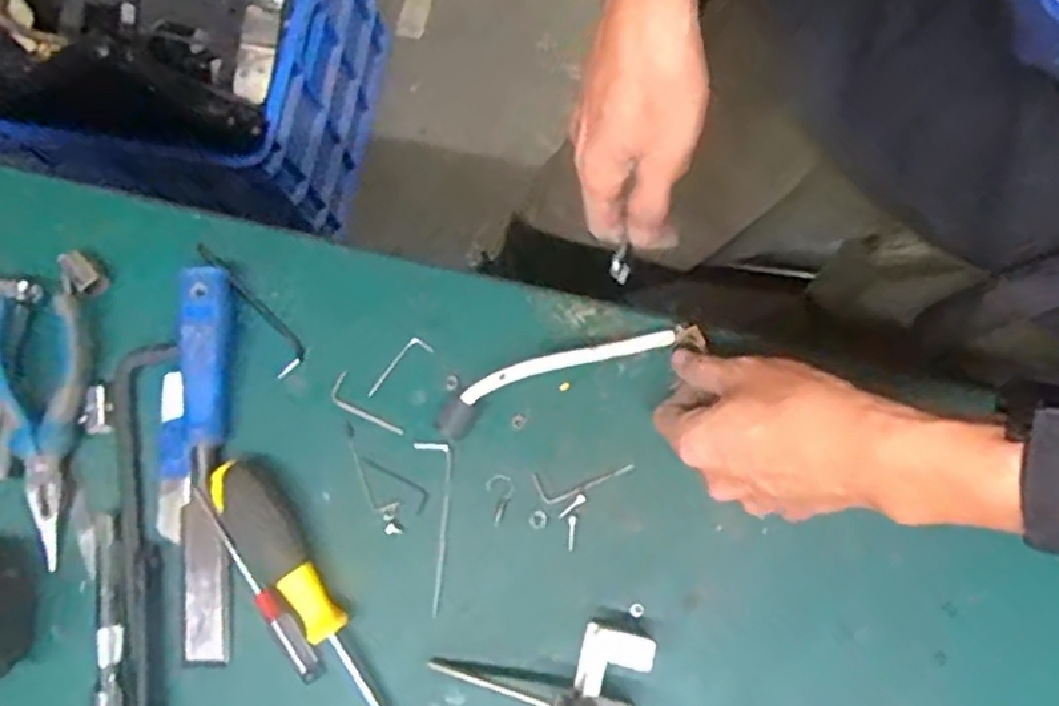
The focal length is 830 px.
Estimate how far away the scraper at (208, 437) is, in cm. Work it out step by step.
Edges: (205, 264), (205, 665)
Real size: about 23.4 cm
Size in the image = 665 - 264 = 401 px
Distance = focal length * real size / size in the image = 830 * 23.4 / 401 = 48.4 cm
